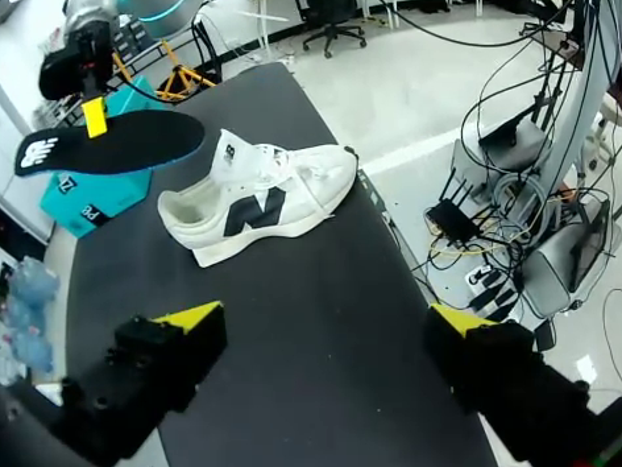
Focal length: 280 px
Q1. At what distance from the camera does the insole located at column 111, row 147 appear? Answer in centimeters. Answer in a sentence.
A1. The insole located at column 111, row 147 is at a depth of 21.9 cm.

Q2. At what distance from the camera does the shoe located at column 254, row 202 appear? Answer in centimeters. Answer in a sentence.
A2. The shoe located at column 254, row 202 is at a depth of 35.0 cm.

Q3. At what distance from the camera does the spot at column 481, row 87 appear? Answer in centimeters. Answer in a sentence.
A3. The spot at column 481, row 87 is at a depth of 158.1 cm.

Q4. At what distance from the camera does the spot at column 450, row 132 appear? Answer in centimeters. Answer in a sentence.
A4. The spot at column 450, row 132 is at a depth of 141.8 cm.

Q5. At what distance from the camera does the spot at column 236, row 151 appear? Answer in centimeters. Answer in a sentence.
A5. The spot at column 236, row 151 is at a depth of 31.0 cm.

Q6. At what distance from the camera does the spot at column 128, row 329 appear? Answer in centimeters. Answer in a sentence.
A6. The spot at column 128, row 329 is at a depth of 6.8 cm.

